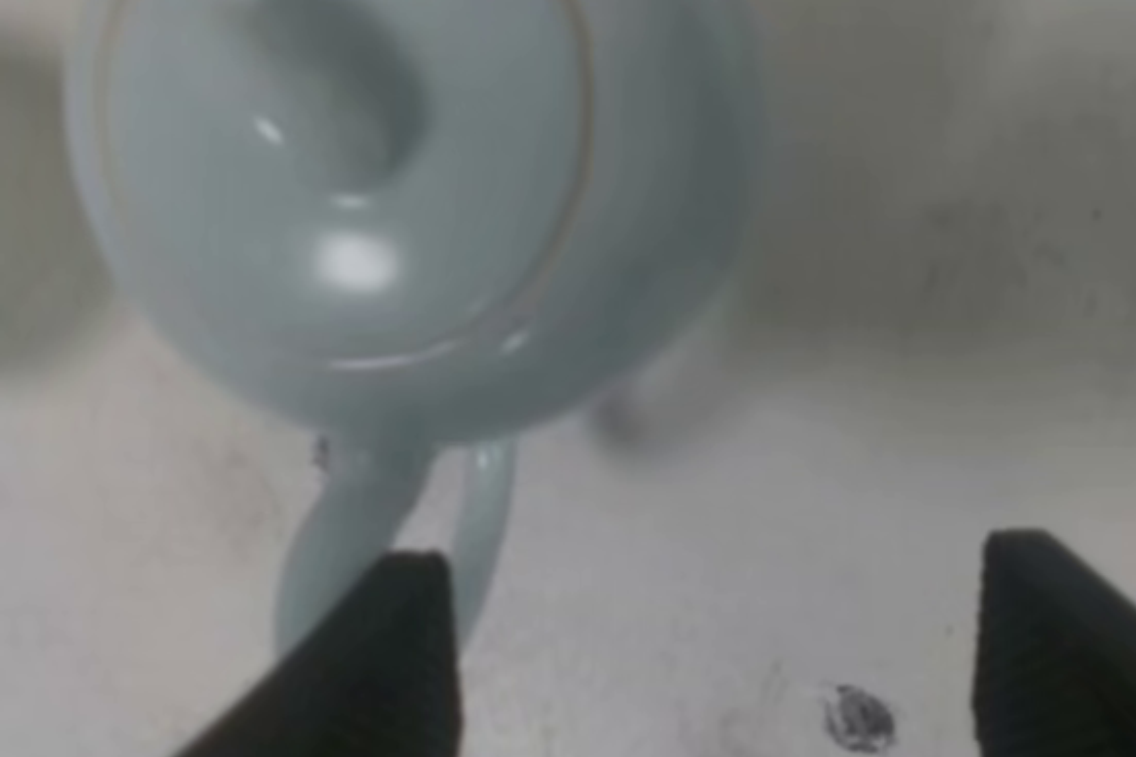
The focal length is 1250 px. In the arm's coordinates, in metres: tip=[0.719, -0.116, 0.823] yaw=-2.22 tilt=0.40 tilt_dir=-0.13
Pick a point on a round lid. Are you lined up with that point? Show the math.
Round lid: pixel (351, 9)
Where the gripper would land: (753, 471)
Gap right in the image ~ -0.031 m
Gap up in the image ~ 0.054 m
Image right, in the arm's axes = (cos(yaw), sin(yaw)) = (cos(-2.22), sin(-2.22)) = (-0.605, -0.797)
Image up, in the arm's axes = (-sin(yaw), cos(yaw)) = (0.797, -0.605)
Move = gap right * image right + gap up * image up = -0.031 * (-0.605, -0.797) + 0.054 * (0.797, -0.605) = (0.062, -0.008) m
New position = tip + move = (0.719, -0.116) + (0.062, -0.008) = (0.781, -0.124) m
Length of the move = sqrt(0.062**2 + (-0.008)**2) = 0.063 m
Lined up (within 0.02 m)? 0.063 >= 0.02, so no
